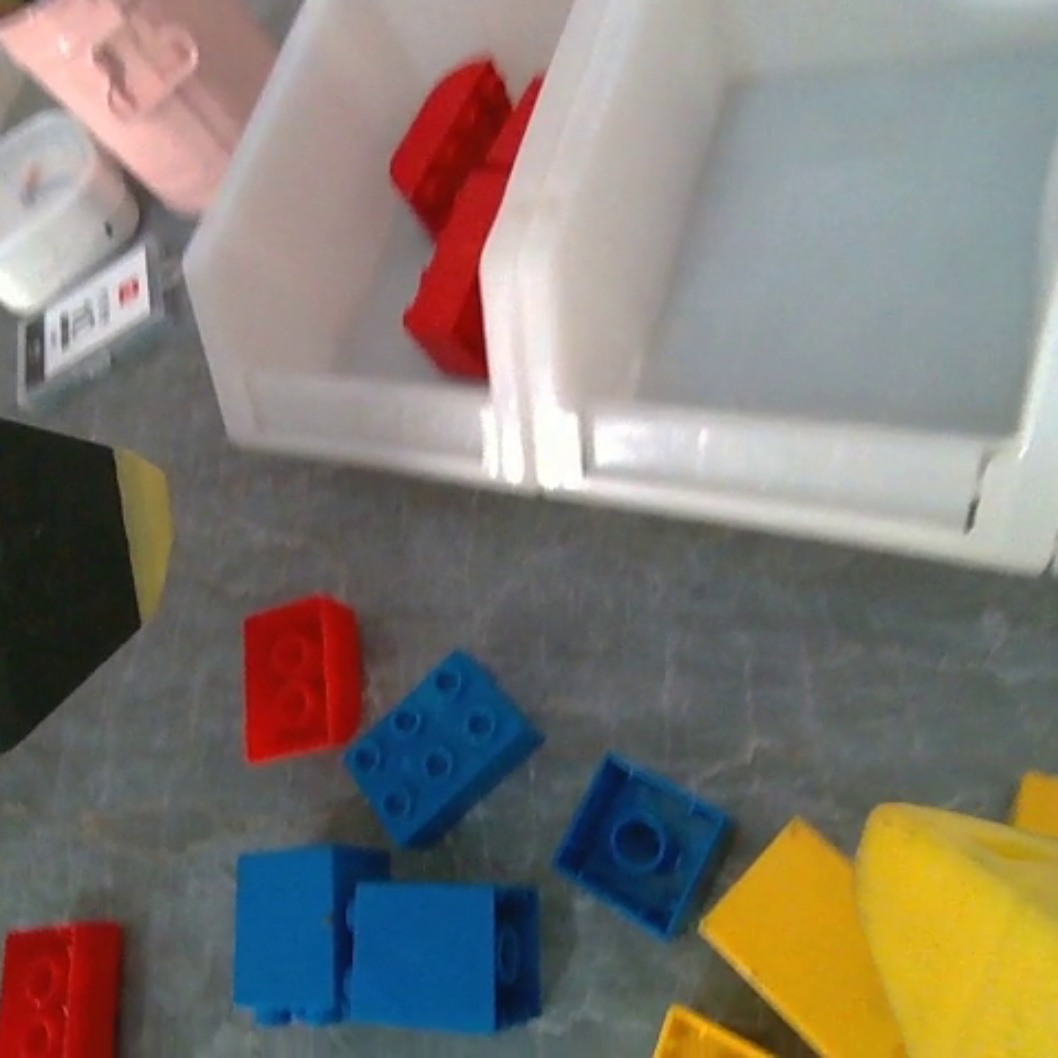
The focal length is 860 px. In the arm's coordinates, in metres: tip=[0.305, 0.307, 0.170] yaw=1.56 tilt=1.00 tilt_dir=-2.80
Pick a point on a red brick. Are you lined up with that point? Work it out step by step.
Red brick: pixel (303, 677)
Spot straight below the gripper: (692, 896)
Error right in the image ~ -0.110 m
Error up in the image ~ 0.065 m
Image right, in the arm's axes = (cos(yaw), sin(yaw)) = (cos(1.56), sin(1.56)) = (0.011, 1.000)
Image up, in the arm's axes = (-sin(yaw), cos(yaw)) = (-1.000, 0.011)
Move = error right * image right + error up * image up = -0.110 * (0.011, 1.000) + 0.065 * (-1.000, 0.011) = (-0.066, -0.109) m
Target = tip + move = (0.305, 0.307) + (-0.066, -0.109) = (0.239, 0.198) m
Length of the move = sqrt((-0.066)**2 + (-0.109)**2) = 0.127 m
Lined up (within 0.02 m)? 0.127 >= 0.02, so no
